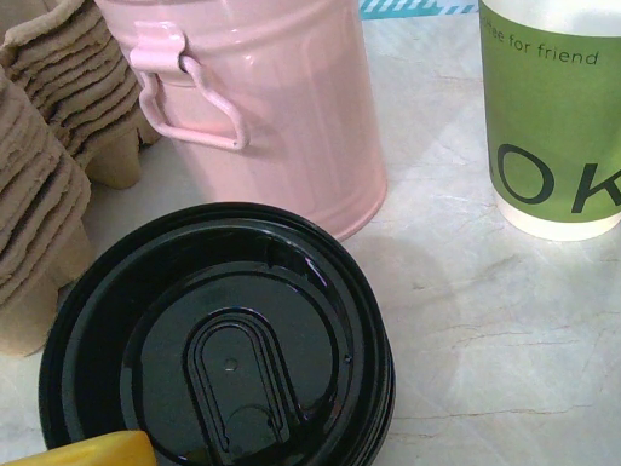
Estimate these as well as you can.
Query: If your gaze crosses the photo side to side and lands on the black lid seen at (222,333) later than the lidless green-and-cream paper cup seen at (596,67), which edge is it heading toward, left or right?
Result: left
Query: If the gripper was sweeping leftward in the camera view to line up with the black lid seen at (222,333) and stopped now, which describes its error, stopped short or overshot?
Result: stopped short
